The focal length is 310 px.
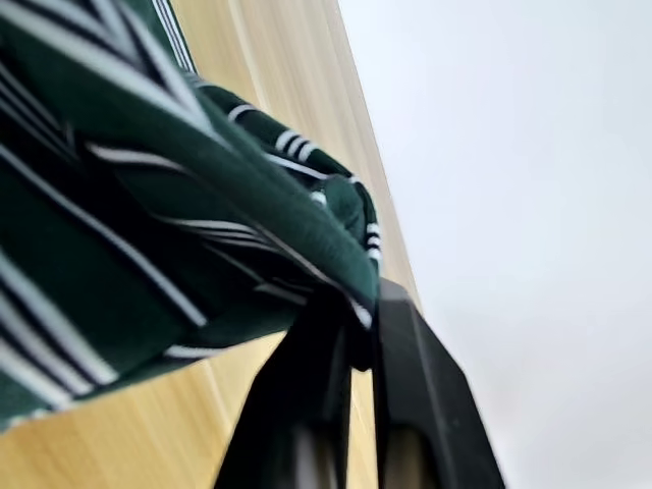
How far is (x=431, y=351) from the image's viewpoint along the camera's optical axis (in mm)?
63

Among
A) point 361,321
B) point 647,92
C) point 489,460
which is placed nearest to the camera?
point 489,460

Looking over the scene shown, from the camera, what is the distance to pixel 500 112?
0.448 meters

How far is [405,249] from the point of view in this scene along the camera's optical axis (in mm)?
551

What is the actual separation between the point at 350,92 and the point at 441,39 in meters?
0.144

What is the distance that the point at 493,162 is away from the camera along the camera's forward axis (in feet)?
1.539

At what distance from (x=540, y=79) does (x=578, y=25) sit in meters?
0.074

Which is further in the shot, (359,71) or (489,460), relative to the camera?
(359,71)

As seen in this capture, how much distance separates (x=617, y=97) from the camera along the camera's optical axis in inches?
15.86

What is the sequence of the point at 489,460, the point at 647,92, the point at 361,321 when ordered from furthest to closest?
1. the point at 647,92
2. the point at 361,321
3. the point at 489,460

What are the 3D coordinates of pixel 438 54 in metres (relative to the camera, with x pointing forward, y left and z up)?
(0.450, -0.157, 0.300)

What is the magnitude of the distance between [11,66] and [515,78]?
528mm

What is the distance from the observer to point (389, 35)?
46.5cm

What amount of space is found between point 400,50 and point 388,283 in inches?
20.25

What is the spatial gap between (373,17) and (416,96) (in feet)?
0.434

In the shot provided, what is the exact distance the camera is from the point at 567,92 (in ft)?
1.371

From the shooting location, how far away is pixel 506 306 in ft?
1.715

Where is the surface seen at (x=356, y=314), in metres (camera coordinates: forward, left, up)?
(0.069, -0.006, -0.012)

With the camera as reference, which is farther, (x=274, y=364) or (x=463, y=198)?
(x=463, y=198)

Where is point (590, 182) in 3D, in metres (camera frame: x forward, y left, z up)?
(0.441, -0.372, 0.112)

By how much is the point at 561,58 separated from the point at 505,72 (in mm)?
69

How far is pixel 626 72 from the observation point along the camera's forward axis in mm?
392

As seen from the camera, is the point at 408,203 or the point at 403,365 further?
the point at 408,203
